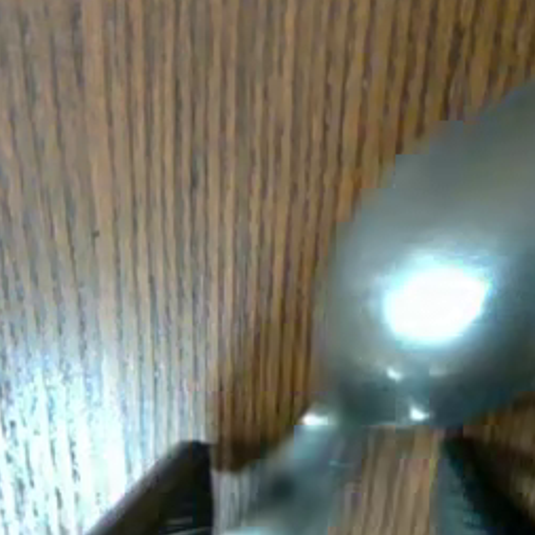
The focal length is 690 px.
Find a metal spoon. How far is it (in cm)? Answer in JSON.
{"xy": [493, 242], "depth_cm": 7.6}
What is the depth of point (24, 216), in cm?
8.9
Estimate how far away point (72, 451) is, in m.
0.103
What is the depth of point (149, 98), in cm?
8.2
